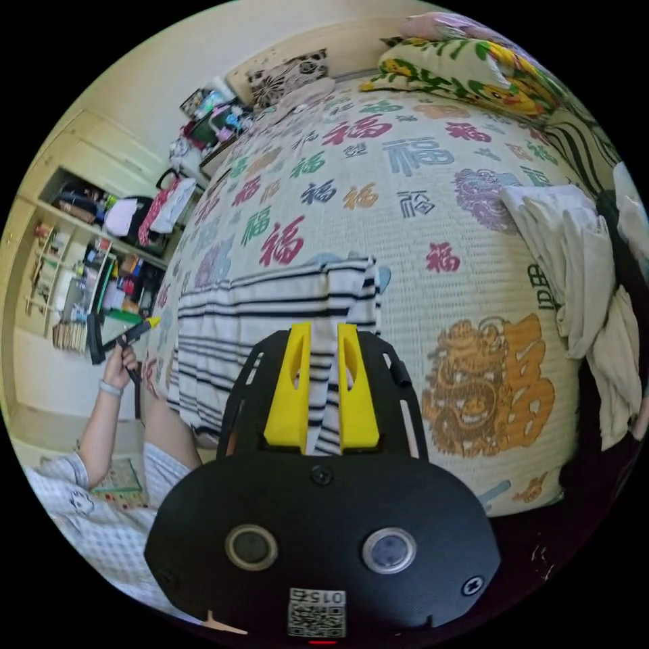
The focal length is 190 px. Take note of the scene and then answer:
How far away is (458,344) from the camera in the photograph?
0.174 m

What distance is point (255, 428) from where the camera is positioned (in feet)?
0.199

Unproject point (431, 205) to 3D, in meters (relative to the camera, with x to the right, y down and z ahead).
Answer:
(0.152, -0.179, 0.214)

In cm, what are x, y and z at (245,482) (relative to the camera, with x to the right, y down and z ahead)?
(-2.3, 4.4, 4.1)

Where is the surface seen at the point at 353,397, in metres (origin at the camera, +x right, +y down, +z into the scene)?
(0.011, 0.027, 0.073)

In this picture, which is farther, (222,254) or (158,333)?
(158,333)

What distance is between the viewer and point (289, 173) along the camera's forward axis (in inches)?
14.77

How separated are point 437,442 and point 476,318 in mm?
141

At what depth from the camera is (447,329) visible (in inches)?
7.15

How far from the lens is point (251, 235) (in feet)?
1.211

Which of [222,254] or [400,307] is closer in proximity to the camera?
[400,307]

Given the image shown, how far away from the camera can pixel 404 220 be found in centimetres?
22.7

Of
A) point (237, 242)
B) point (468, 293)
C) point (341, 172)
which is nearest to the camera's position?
point (468, 293)

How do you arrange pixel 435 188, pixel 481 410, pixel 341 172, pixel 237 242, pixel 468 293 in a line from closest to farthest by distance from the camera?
pixel 481 410, pixel 468 293, pixel 435 188, pixel 341 172, pixel 237 242

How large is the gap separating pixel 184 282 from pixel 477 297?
70.9 cm

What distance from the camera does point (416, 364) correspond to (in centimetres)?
19.0

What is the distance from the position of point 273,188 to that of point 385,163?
10.75 inches

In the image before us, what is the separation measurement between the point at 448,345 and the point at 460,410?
71 millimetres

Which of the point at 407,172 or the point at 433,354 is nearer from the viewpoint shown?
the point at 433,354

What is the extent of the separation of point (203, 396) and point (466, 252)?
0.510m

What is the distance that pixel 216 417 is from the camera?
304 mm

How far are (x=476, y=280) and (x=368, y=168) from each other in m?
0.277

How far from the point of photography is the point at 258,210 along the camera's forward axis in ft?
1.266
